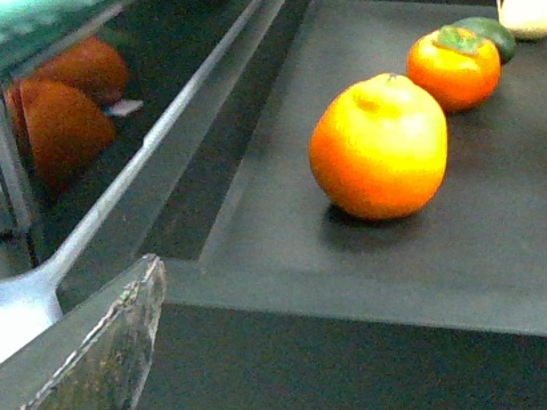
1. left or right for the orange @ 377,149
Right.
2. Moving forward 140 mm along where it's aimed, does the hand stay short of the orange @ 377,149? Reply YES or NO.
YES.
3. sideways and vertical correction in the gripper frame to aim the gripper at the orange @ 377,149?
20 mm right / 79 mm down.
